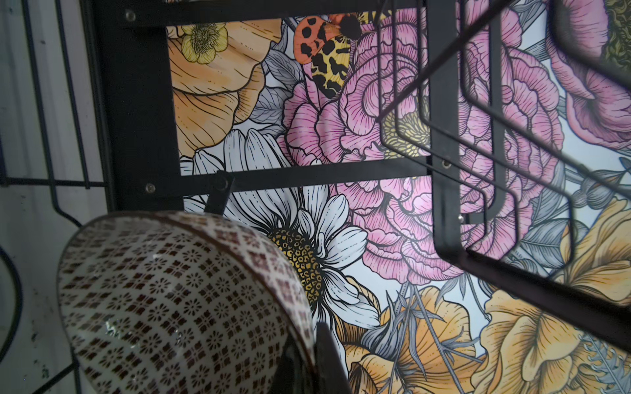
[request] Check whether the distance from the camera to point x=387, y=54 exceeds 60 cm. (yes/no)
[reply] no
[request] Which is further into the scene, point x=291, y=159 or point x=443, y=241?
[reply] point x=291, y=159
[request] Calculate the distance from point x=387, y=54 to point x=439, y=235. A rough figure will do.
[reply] roughly 23 cm
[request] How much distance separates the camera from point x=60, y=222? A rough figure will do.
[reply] roughly 11 cm
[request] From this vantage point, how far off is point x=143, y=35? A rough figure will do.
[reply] roughly 14 cm
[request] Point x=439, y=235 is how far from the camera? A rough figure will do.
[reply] roughly 14 cm
